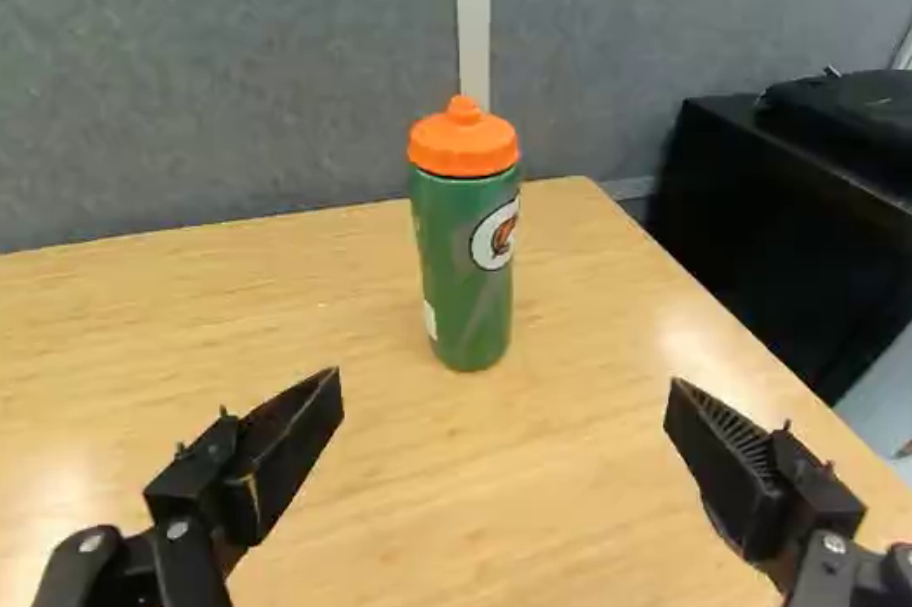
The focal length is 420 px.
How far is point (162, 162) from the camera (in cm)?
50.4
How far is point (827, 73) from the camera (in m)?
0.597
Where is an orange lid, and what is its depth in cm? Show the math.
Pixel: (463, 146)
Edge pixels: (411, 136), (516, 136)
Size in pixels = 516 − 411 = 105 px
Physical size ≈ 6.5 cm
Distance = focal length × physical size ÷ size in pixels = 420 × 6.5 ÷ 105 = 26.0 cm
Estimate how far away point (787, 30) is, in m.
0.657
